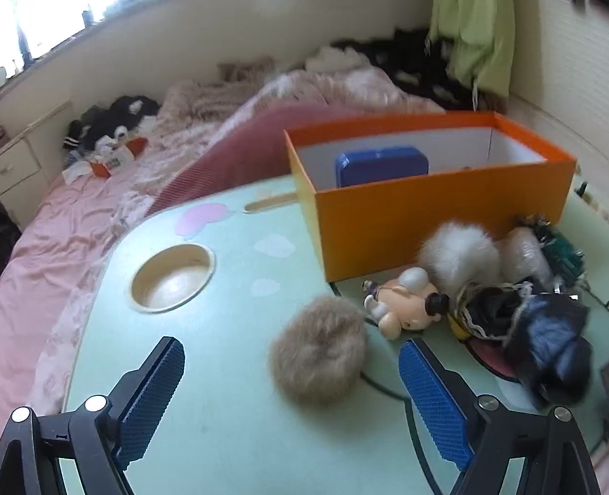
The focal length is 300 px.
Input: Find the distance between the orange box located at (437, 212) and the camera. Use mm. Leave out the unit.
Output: 173
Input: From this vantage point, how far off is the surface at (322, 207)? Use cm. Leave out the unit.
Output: 16.1
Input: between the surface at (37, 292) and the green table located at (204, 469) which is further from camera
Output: surface at (37, 292)
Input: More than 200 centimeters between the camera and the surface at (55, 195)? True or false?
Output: False
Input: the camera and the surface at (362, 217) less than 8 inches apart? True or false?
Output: True
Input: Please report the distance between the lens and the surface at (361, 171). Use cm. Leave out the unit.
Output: 20.2
